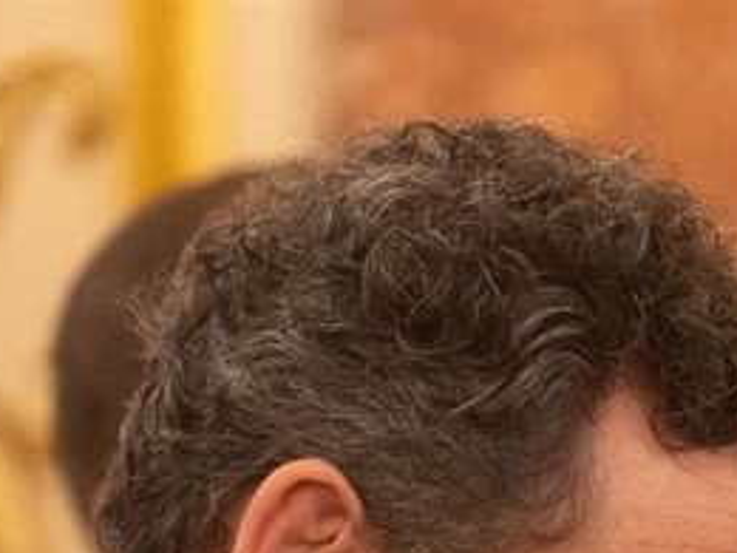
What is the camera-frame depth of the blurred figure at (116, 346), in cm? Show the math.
Opposite edges: (256, 167), (81, 526)
Real span parallel to the image plane ≈ 33.5 cm
Apparent span = √((256 - 81)² + (526 - 167)²) = 399 px
Focal length ≈ 7940 px
Distance = focal length · real span / apparent span = 7940 · 33.5 / 399 = 666.6 cm
